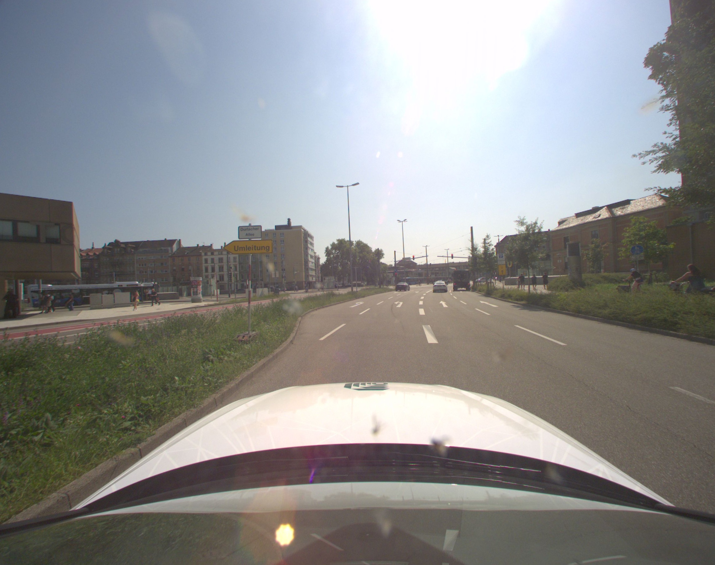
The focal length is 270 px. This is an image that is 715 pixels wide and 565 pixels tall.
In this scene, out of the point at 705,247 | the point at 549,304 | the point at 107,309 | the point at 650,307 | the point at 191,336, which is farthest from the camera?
the point at 107,309

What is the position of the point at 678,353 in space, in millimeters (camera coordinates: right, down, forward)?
(6274, 1423, 5317)

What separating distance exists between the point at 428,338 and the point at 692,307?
6.81 metres

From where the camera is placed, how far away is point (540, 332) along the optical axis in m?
7.85

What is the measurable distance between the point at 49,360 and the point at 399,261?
47644mm

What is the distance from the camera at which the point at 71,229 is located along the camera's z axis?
18.0 meters

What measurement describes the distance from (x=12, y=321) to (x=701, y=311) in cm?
3024

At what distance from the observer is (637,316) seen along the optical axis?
7757mm

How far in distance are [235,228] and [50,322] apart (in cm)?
1651

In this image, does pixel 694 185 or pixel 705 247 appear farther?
pixel 705 247

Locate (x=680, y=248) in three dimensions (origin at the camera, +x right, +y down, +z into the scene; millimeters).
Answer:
(25461, -2599, 21446)

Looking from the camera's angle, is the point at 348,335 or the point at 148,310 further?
the point at 148,310

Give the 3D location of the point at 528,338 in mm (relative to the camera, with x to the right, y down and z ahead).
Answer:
(4321, 1476, 6970)

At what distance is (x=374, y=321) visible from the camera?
10702 millimetres

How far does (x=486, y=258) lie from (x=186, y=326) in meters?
28.1

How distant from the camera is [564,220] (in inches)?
2315

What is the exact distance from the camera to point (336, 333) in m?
8.24

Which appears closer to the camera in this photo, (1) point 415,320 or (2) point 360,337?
(2) point 360,337

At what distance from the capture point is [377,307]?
16727 mm

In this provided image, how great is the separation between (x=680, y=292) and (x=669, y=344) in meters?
3.52

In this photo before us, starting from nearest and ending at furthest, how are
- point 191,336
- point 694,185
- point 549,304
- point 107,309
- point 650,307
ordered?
point 191,336, point 694,185, point 650,307, point 549,304, point 107,309

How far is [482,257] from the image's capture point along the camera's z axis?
1135 inches

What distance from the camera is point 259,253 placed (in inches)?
260
